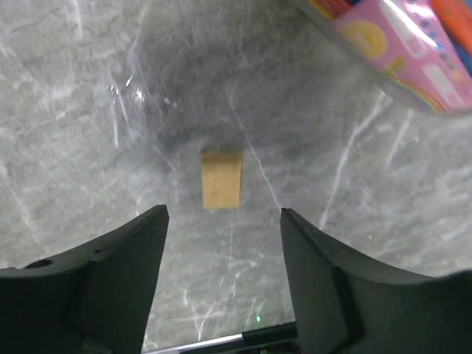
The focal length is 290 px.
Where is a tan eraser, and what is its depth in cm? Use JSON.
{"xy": [221, 178], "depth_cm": 16.0}
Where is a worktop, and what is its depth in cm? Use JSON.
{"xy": [88, 96], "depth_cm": 13.8}
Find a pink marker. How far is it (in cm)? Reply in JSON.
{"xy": [402, 63], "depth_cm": 10.2}
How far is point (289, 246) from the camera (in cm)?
12.7
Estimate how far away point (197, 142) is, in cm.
15.9
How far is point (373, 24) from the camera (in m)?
0.094
